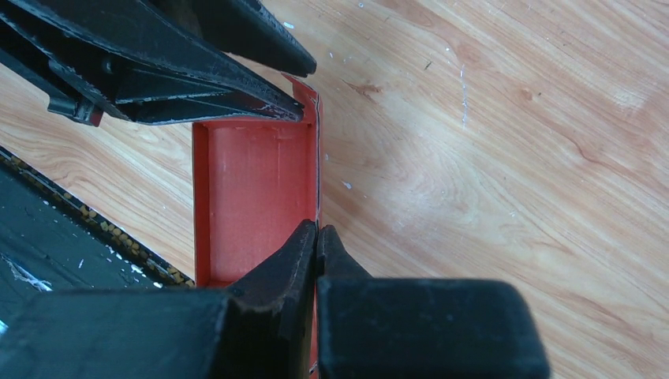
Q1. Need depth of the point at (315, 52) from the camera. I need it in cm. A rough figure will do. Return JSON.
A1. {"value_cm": 25}

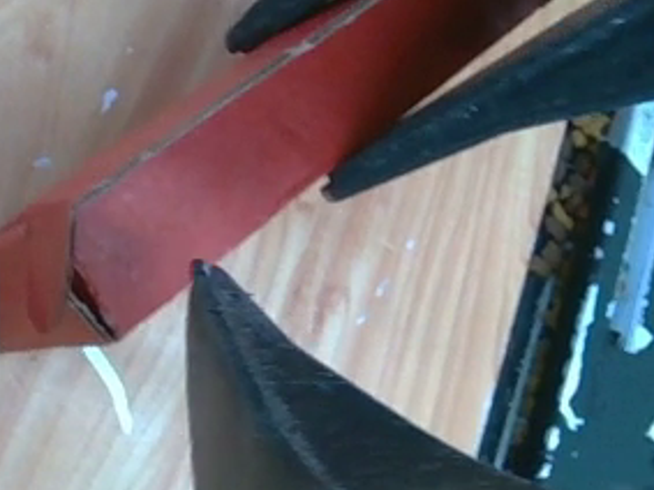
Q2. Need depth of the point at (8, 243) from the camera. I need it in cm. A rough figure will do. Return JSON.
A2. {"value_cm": 18}

